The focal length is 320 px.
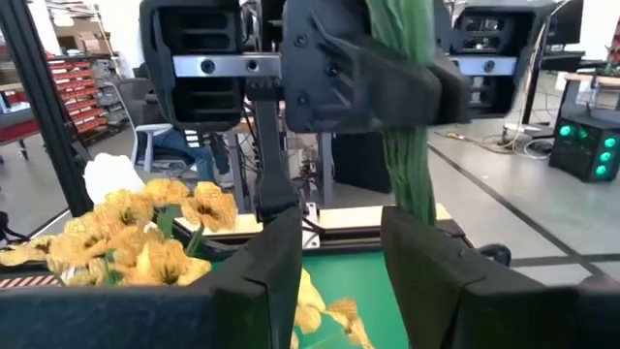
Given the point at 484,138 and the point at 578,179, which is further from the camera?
the point at 484,138

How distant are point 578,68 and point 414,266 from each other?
12.952 feet

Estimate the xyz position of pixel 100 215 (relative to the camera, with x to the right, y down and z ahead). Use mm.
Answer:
(-113, 23, 169)

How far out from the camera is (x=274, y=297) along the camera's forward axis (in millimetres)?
66

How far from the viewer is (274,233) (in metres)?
0.08

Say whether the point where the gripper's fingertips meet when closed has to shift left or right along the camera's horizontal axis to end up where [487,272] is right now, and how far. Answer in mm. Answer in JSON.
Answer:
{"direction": "right", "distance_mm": 25}

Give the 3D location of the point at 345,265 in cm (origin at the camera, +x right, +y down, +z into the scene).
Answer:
(7.0, 17.7, 60.0)

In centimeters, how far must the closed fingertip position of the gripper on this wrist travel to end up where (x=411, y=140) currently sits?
4.0

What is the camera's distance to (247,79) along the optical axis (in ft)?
0.47

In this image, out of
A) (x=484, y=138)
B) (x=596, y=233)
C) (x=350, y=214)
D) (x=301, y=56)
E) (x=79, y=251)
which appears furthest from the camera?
(x=484, y=138)

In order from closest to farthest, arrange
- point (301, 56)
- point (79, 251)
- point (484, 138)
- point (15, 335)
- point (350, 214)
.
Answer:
1. point (15, 335)
2. point (301, 56)
3. point (79, 251)
4. point (350, 214)
5. point (484, 138)

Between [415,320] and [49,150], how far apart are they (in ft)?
2.17

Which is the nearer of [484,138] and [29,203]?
[29,203]

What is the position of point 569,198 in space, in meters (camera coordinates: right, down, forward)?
(1.990, 0.199, 2.378)

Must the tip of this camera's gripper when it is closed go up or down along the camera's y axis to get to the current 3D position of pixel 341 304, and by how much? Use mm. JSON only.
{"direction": "down", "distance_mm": 59}

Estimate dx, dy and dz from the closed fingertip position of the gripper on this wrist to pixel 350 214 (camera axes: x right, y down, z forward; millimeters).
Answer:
(88, 83, 642)

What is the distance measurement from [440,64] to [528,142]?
3.95 meters

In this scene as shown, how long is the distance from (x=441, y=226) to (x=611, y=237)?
2.03 m

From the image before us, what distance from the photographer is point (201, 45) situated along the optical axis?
13.2 cm

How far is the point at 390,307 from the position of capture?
0.50 m

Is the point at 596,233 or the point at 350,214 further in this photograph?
the point at 596,233

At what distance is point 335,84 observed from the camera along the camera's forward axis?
5.15 inches

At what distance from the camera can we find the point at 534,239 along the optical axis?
6.377ft

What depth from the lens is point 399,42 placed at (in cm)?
11.2

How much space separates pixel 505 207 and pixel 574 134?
42.50 inches

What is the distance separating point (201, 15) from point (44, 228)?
3115 mm

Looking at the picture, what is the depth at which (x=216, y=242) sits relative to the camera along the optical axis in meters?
0.66
